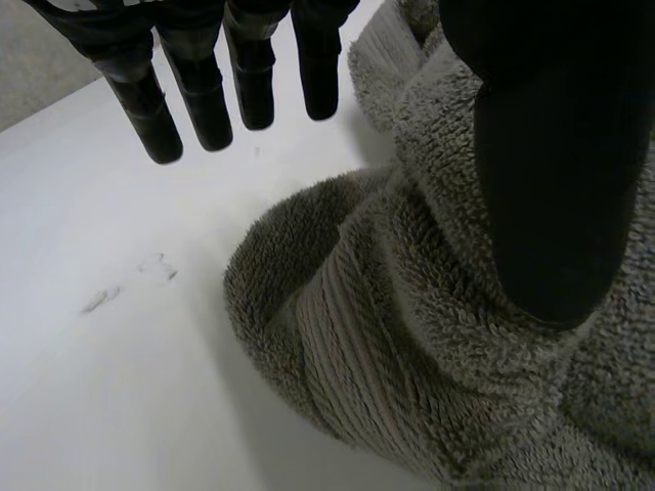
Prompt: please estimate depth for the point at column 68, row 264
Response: 28.8 cm

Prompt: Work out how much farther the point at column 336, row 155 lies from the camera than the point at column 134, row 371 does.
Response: 7.2 cm

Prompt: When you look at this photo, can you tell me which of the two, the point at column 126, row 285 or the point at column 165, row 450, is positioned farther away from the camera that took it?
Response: The point at column 126, row 285

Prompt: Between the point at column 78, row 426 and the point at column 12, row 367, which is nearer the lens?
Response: The point at column 78, row 426

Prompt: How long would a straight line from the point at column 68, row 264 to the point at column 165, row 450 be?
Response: 18.6 cm

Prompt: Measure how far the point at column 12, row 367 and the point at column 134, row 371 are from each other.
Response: 9.2 cm

